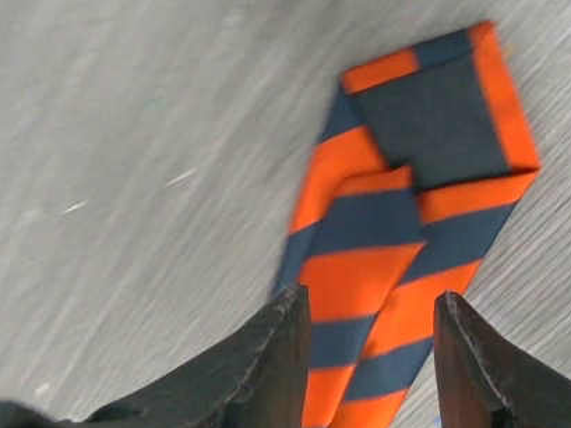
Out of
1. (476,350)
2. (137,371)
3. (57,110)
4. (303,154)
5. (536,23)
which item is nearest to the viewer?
(476,350)

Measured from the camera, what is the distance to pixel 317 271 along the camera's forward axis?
214mm

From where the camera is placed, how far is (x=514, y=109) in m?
0.178

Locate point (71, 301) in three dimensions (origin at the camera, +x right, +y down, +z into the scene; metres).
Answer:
(-0.086, 0.037, 0.265)

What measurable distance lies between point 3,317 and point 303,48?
0.590ft

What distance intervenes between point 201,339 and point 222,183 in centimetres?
6.9

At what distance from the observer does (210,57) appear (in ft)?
0.682

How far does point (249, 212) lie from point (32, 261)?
9.9 cm

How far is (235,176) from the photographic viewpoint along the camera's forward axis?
220 millimetres

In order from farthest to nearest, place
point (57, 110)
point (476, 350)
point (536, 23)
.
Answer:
point (57, 110), point (536, 23), point (476, 350)

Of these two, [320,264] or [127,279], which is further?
[127,279]

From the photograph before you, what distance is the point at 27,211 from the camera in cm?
25.5

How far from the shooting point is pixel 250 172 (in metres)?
0.218

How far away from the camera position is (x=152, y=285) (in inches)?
9.78

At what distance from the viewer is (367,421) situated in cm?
23.0

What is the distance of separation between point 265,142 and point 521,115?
86 mm

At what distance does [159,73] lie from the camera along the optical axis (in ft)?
0.708

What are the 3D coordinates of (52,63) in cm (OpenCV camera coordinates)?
(-8.0, -5.3, 22.8)

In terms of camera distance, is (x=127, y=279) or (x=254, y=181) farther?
(x=127, y=279)

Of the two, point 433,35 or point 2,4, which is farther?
point 2,4

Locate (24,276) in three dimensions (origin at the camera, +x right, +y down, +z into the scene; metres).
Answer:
(-0.106, 0.026, 0.268)

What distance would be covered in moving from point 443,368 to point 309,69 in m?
0.114

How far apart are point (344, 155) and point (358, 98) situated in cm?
2.0
